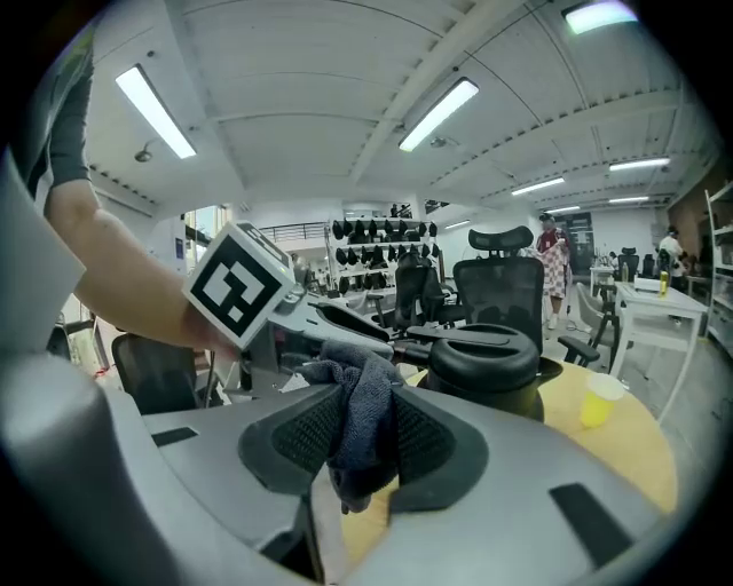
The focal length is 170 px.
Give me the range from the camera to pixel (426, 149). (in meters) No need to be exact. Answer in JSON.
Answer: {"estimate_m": 2.2}
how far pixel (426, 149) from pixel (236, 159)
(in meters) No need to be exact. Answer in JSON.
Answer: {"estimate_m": 2.9}
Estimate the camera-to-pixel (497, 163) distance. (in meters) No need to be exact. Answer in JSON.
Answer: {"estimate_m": 2.4}
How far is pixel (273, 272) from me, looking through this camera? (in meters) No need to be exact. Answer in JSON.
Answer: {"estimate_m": 0.1}
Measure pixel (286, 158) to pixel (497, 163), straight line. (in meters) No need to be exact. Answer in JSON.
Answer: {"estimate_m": 3.8}
